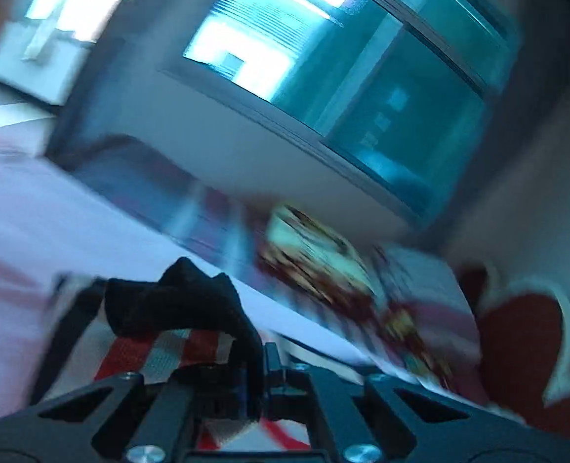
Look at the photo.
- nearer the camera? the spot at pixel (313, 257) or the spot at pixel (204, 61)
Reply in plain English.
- Comparing how far the spot at pixel (313, 257) and the spot at pixel (204, 61) are from the camera, the nearer is the spot at pixel (313, 257).
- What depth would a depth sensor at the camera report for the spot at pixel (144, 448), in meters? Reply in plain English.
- The distance between the lens and the spot at pixel (144, 448) is 0.06m.
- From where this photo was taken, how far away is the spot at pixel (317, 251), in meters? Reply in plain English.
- The z-distance from the camera to the spot at pixel (317, 251) is 1.34m.
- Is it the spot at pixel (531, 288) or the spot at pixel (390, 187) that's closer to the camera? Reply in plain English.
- Out of the spot at pixel (531, 288) and the spot at pixel (390, 187), closest to the camera is the spot at pixel (531, 288).
